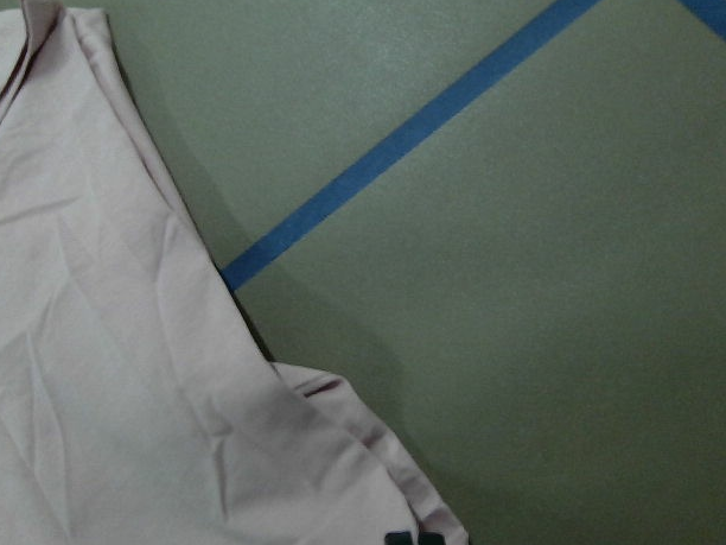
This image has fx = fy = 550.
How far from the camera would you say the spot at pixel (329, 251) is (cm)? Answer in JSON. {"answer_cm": 19.6}
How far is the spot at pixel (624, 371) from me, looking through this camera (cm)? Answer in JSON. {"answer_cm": 16.3}
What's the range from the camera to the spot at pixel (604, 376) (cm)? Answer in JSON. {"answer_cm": 16.4}
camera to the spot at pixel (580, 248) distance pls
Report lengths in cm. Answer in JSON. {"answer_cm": 17.2}
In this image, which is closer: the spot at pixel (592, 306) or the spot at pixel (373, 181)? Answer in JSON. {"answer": "spot at pixel (592, 306)"}
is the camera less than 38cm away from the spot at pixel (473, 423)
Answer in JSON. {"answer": true}
